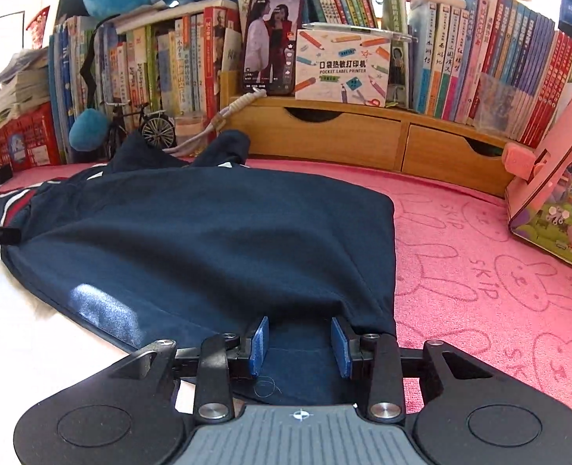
- Compare the depth of point column 317, row 19 and point column 366, row 306; which is closer to the camera?
- It's point column 366, row 306.
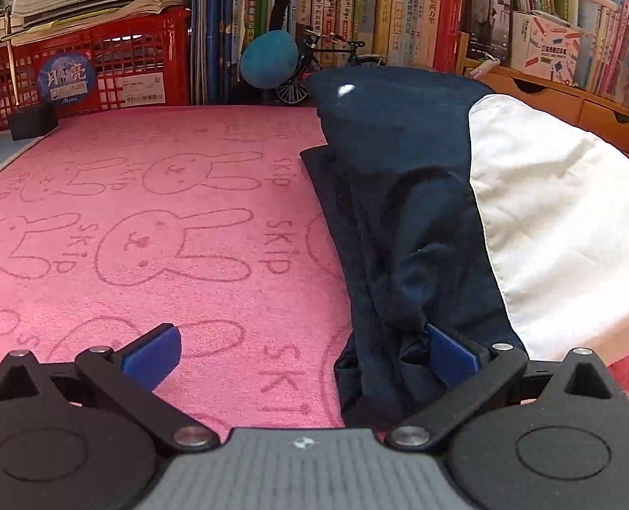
- Compare the depth of point column 304, row 325 and point column 270, row 406; which is closer to the camera?
- It's point column 270, row 406.
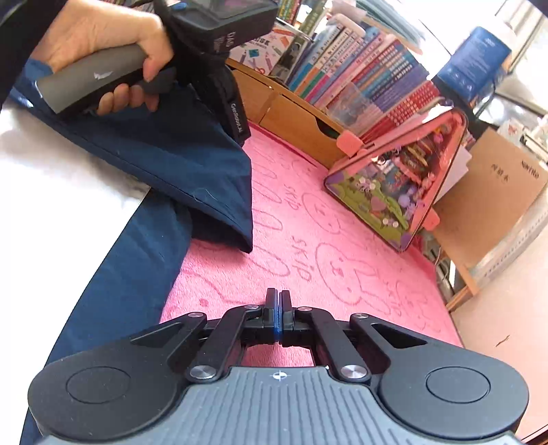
- Compare the depth of point column 260, row 51 and point column 123, row 127; which is closer to the camera?
- It's point column 123, row 127.
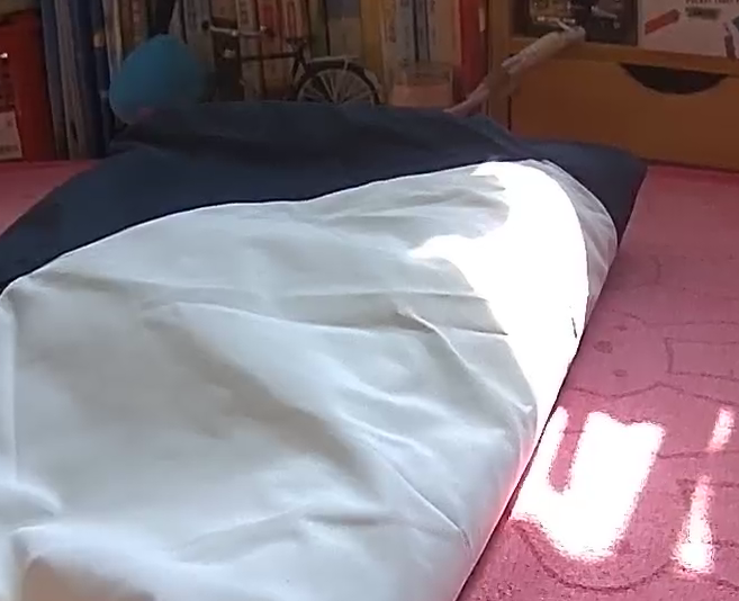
- Compare the depth of point column 477, row 27 and point column 335, row 525; which is closer to the camera?
- It's point column 335, row 525.
